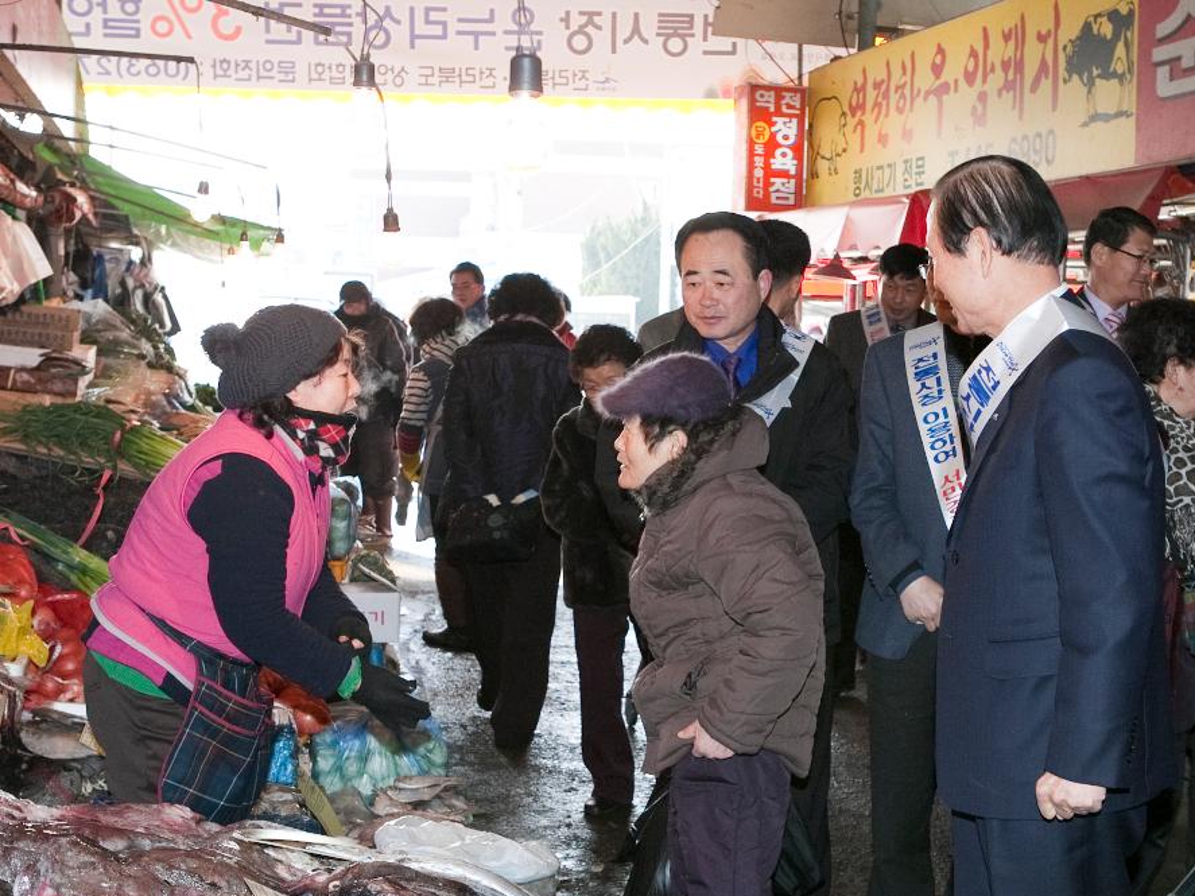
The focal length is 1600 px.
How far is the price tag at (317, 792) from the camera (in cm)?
536.7
